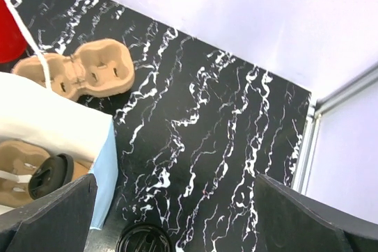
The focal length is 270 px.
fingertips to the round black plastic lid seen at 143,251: 12.8 in
